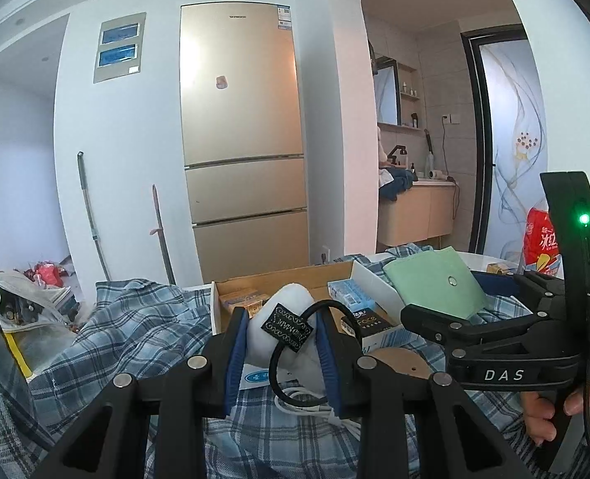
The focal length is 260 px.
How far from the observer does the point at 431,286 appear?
0.174 metres

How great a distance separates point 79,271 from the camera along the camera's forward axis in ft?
4.129

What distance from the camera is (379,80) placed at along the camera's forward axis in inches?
69.80

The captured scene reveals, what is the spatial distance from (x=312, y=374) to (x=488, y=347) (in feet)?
0.292

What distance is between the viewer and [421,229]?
5.297 ft

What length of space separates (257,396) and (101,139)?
5.392ft

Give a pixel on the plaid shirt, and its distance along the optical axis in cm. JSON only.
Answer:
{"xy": [137, 325], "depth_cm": 28.4}

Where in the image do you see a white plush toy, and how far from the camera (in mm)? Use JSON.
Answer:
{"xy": [285, 300], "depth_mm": 116}

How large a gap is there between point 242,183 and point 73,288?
233.9 centimetres

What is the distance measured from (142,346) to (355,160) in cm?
129.8

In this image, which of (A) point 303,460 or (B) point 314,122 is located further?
(B) point 314,122

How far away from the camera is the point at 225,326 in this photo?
1.051 ft

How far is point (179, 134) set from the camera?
4.323ft

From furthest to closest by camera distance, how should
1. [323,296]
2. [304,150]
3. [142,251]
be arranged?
[304,150] > [142,251] > [323,296]

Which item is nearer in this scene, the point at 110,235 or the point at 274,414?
the point at 274,414

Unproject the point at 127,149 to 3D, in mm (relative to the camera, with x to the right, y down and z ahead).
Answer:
(-990, -551, 1217)

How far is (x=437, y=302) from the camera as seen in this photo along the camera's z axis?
0.165 m

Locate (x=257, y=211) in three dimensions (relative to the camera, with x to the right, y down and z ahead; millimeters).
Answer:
(-165, -122, 1106)

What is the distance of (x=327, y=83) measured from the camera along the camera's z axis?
1.249 meters
